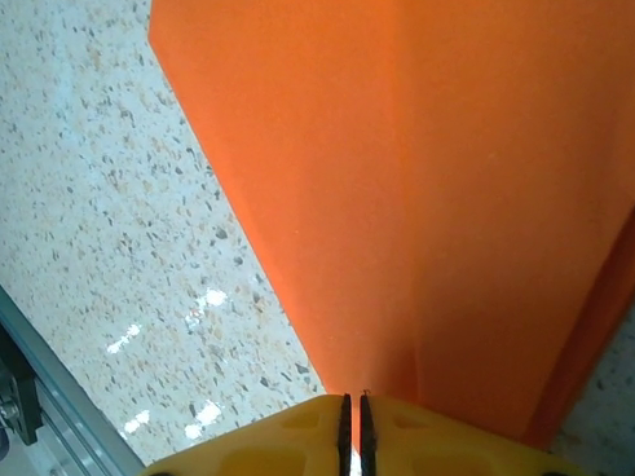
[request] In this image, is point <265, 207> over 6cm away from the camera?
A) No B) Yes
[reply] B) Yes
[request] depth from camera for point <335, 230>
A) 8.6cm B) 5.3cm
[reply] A) 8.6cm
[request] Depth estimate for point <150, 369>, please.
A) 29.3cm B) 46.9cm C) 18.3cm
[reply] C) 18.3cm
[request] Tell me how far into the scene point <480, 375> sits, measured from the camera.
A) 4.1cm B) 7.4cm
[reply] B) 7.4cm
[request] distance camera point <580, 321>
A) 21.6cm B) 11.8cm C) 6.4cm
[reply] C) 6.4cm
